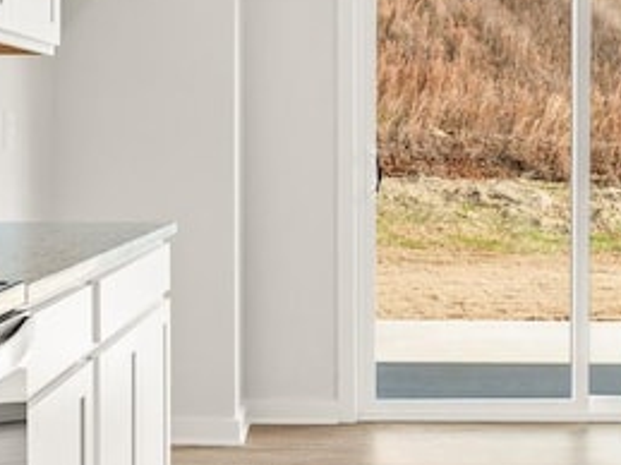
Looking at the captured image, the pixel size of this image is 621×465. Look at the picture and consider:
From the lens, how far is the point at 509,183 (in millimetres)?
4577

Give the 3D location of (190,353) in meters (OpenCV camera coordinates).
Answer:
(-0.43, 0.44, 4.39)

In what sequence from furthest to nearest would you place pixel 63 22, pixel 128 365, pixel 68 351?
pixel 63 22, pixel 128 365, pixel 68 351

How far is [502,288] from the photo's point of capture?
4645 millimetres

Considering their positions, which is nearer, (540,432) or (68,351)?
(68,351)

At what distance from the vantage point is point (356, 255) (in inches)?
182

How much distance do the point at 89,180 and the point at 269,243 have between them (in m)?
0.71

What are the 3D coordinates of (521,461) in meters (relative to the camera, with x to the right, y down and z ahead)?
(0.73, 0.79, 4.04)

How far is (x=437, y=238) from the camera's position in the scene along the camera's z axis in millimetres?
4634

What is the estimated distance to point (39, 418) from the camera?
2113 millimetres

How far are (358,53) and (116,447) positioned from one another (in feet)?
7.42

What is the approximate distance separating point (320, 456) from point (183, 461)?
0.47 meters

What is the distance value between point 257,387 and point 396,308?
0.62 metres

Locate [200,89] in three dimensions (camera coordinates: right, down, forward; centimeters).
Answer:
(-40, -52, 431)

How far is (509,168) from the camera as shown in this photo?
15.0ft

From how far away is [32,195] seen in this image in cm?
417

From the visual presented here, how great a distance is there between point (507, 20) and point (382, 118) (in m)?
0.63

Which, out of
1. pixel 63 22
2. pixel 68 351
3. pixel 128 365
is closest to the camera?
pixel 68 351

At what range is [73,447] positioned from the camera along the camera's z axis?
93.0 inches

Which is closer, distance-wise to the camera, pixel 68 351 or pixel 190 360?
pixel 68 351

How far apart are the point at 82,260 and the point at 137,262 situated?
545mm

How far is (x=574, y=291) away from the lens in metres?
4.59

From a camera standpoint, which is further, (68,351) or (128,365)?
(128,365)
